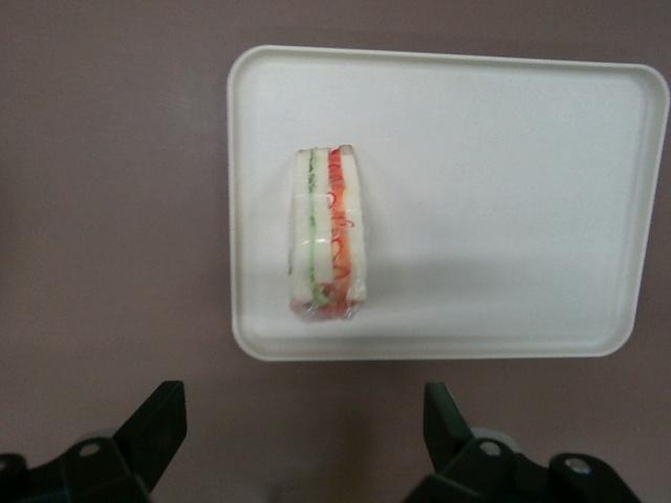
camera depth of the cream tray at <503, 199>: 36.3 centimetres
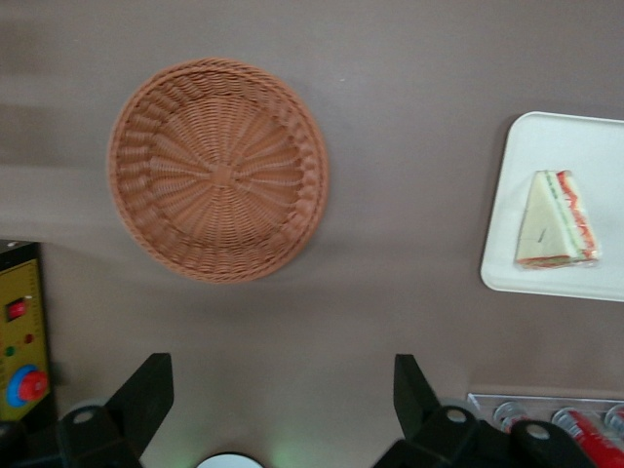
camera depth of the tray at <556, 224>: 50.2 centimetres
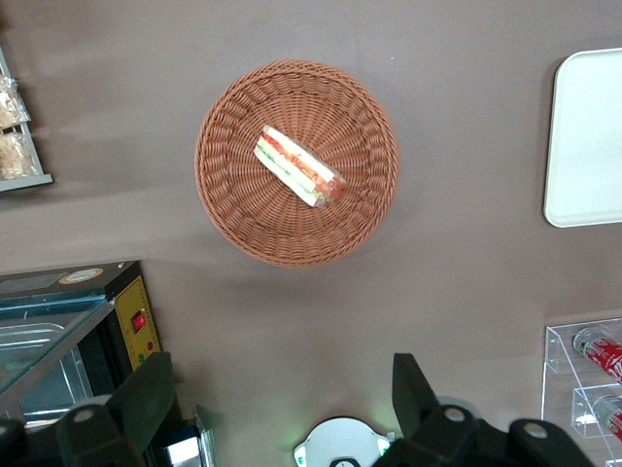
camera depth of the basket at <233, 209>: 58.9 centimetres
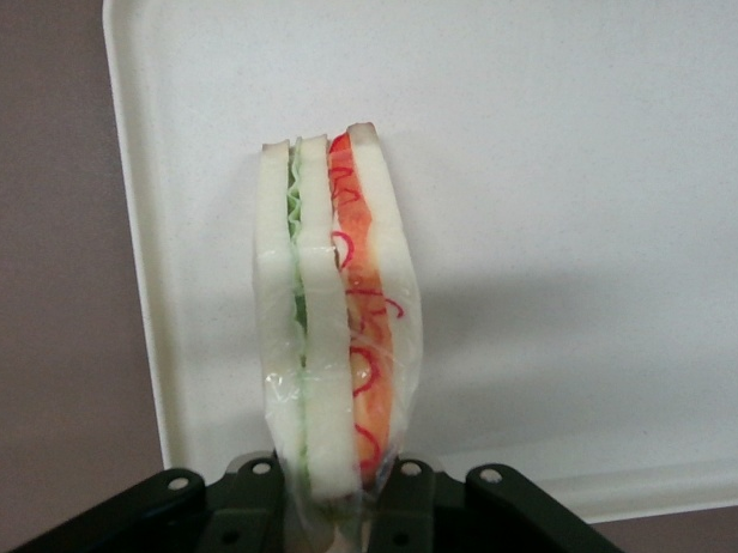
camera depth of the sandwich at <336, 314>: 14.4 centimetres
